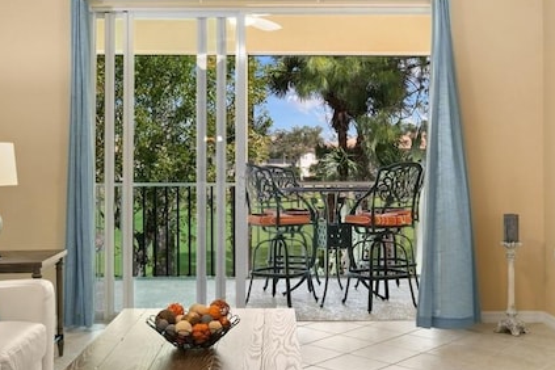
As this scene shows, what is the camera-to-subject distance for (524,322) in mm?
5055

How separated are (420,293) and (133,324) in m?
2.47

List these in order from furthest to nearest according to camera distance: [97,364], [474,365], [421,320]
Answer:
[421,320] → [474,365] → [97,364]

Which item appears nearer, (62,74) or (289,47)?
(62,74)

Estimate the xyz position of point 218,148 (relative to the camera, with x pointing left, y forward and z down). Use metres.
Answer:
(0.46, 5.02, -0.28)

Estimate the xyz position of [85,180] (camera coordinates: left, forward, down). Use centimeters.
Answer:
(143, 478, -3)

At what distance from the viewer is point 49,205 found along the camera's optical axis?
4966 mm

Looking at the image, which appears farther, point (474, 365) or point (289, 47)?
point (289, 47)

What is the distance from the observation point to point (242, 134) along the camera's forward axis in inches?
198

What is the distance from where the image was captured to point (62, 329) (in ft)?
14.1

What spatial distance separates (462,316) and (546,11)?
2408 mm

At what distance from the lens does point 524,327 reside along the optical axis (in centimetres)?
482

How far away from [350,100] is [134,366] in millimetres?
5103

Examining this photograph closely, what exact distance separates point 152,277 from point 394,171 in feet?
7.16

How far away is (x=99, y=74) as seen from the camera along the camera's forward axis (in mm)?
4974

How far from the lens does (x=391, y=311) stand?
5.47 m

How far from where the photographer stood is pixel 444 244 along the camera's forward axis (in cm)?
482

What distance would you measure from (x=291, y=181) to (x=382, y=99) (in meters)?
1.98

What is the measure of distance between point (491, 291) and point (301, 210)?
1.66 meters

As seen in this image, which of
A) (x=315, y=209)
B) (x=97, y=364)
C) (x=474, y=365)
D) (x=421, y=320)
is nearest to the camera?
(x=97, y=364)

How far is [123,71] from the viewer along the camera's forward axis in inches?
196

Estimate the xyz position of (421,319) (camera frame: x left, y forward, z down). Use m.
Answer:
(-1.07, 4.87, 0.99)

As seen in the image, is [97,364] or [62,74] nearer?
[97,364]
